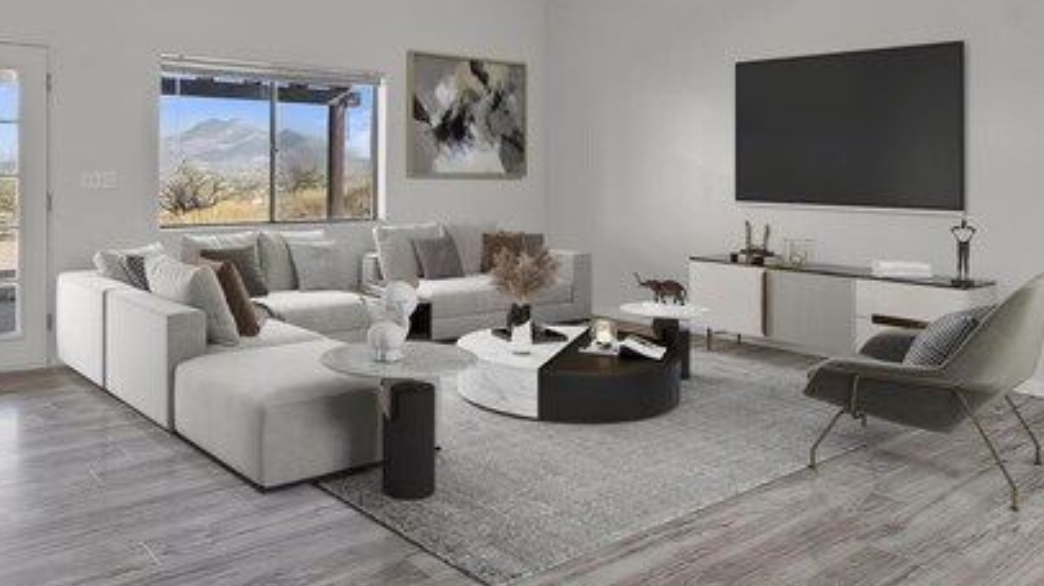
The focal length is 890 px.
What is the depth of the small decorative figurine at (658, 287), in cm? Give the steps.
Edge pixels: (637, 286), (686, 292)
Actual span ≈ 30.4 cm
Apparent span = √((686 − 637)² + (292 − 286)²) = 49 px
Depth = focal length × actual span ÷ apparent span = 890 × 30.4 ÷ 49 = 552.2 cm
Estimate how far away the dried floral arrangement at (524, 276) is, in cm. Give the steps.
Edge pixels: (488, 272), (560, 272)
Actual span ≈ 39.6 cm
Apparent span = 560 − 488 = 72 px
Depth = focal length × actual span ÷ apparent span = 890 × 39.6 ÷ 72 = 489.5 cm
